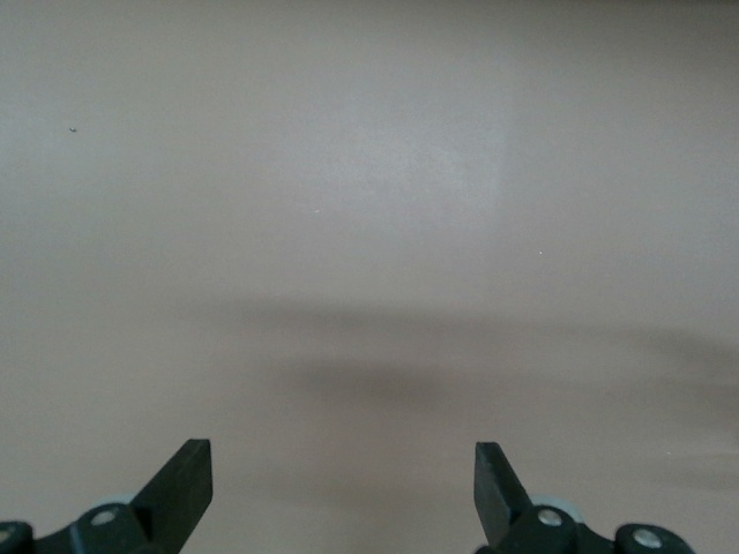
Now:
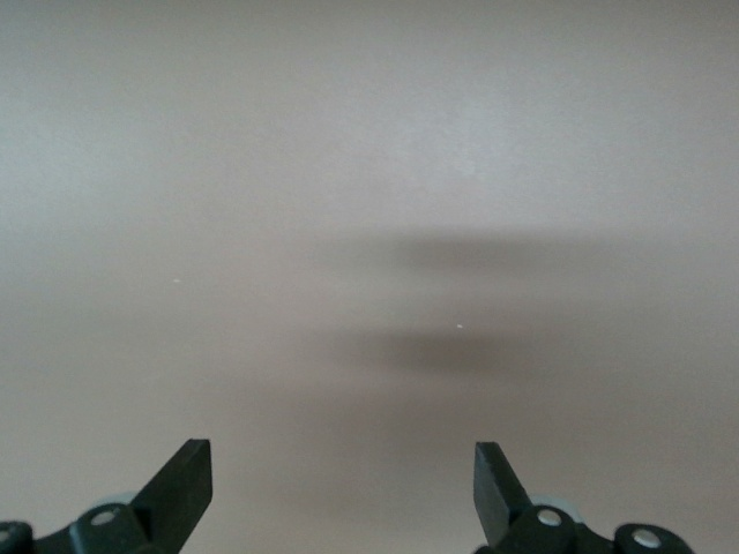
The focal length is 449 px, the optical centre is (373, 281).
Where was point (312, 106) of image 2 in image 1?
[450, 79]
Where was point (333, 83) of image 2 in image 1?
[468, 65]
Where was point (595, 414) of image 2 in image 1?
[627, 313]
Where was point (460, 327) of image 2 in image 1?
[540, 247]
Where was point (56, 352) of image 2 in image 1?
[183, 266]
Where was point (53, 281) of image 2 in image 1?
[195, 201]
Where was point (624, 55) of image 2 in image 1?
[660, 70]
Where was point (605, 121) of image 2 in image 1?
[646, 111]
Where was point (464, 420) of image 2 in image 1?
[537, 319]
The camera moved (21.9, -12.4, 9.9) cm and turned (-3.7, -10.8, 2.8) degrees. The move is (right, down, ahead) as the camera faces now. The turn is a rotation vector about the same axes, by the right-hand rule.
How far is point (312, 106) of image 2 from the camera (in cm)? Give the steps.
In image 1: (450, 79)
Lens distortion: small
Corrected for the turn = (450, 79) rotated by (3.7, 10.8, -2.8) degrees = (534, 25)
Shift in x = 534 - 312 = 222 px
Pixels from centre = 534 - 373 = 161 px
Depth = (focal length * move right - pixels from centre * move ahead) / shift = (449 * 21.9 - 161 * 9.9) / 222 = (9833.1 - 1593.9) / 222 = 8239.2 / 222 = 37.1 cm
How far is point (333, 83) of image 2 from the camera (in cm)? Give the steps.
In image 1: (468, 65)
Lens distortion: small
Corrected for the turn = (468, 65) rotated by (3.7, 10.8, -2.8) degrees = (554, 7)
Shift in x = 554 - 333 = 221 px
Pixels from centre = 554 - 373 = 181 px
Depth = (focal length * move right - pixels from centre * move ahead) / shift = (449 * 21.9 - 181 * 9.9) / 221 = (9833.1 - 1791.9) / 221 = 8041.2 / 221 = 36.4 cm
